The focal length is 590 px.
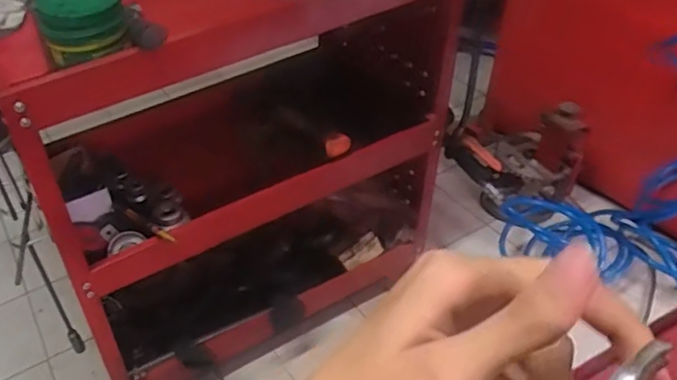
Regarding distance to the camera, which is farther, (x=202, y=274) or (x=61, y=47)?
(x=202, y=274)

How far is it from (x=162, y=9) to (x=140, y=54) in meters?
0.373

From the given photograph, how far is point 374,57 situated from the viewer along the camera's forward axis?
1.174m

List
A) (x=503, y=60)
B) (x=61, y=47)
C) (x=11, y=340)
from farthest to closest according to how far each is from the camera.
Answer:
(x=503, y=60), (x=11, y=340), (x=61, y=47)

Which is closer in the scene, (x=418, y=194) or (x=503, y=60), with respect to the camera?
(x=418, y=194)

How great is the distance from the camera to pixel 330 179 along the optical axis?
101.6 centimetres

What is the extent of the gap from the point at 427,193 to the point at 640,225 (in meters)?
0.468

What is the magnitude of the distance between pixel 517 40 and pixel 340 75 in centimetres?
66.4

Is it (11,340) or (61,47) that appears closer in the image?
(61,47)

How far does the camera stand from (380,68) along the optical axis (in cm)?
116.7

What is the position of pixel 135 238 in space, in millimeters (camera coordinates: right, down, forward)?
(-309, 75, 866)

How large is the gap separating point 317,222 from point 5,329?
2.395 ft

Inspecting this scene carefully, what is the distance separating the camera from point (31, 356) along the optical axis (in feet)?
3.801

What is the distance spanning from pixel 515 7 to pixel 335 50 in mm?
588

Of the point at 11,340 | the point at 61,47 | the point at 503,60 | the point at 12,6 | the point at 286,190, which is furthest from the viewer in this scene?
the point at 503,60

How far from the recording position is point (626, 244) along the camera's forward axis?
53.47 inches

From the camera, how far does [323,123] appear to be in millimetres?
1163

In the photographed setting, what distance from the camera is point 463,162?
128.3 cm

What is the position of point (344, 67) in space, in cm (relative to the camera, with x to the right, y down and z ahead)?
(0.8, -24.5, 119.2)

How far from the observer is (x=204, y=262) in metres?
1.242

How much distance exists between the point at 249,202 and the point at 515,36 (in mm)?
1008

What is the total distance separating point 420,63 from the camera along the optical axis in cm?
113.6

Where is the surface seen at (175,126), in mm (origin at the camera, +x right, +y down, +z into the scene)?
(-319, -125, 1119)
